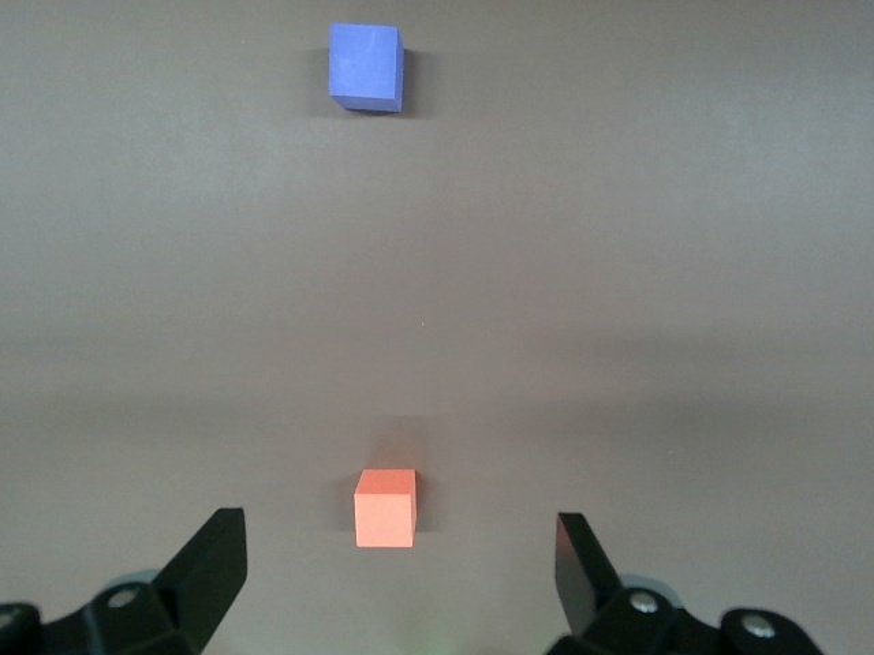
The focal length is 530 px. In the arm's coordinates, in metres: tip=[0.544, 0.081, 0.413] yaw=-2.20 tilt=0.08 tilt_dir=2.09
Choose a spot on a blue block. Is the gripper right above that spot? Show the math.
Blue block: pixel (365, 67)
Going straight down, the gripper lands at: (438, 314)
Gap right in the picture ≈ -0.062 m
Gap up in the picture ≈ 0.233 m
Picture right, in the arm's axes = (cos(yaw), sin(yaw)) = (cos(-2.20), sin(-2.20)) = (-0.589, -0.808)
Picture up, in the arm's axes = (-sin(yaw), cos(yaw)) = (0.808, -0.589)
Move = gap right × picture right + gap up × picture up = -0.062 × (-0.589, -0.808) + 0.233 × (0.808, -0.589) = (0.225, -0.087) m
New position = tip + move = (0.544, 0.081) + (0.225, -0.087) = (0.769, -0.006) m
Length of the move = √(0.225² + (-0.087)²) = 0.241 m
Lined up (within 0.02 m)? 0.241 ≥ 0.02, so no
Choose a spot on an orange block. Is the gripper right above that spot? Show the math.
Orange block: pixel (387, 490)
Going straight down, the gripper lands at: (438, 314)
Gap right in the picture ≈ -0.056 m
Gap up in the picture ≈ -0.184 m
Picture right, in the arm's axes = (cos(yaw), sin(yaw)) = (cos(-2.20), sin(-2.20)) = (-0.589, -0.808)
Picture up, in the arm's axes = (-sin(yaw), cos(yaw)) = (0.808, -0.589)
Move = gap right × picture right + gap up × picture up = -0.056 × (-0.589, -0.808) + (-0.184) × (0.808, -0.589) = (-0.116, 0.154) m
New position = tip + move = (0.544, 0.081) + (-0.116, 0.154) = (0.428, 0.235) m
Length of the move = √((-0.116)² + 0.154²) = 0.193 m
Lined up (within 0.02 m)? 0.193 ≥ 0.02, so no
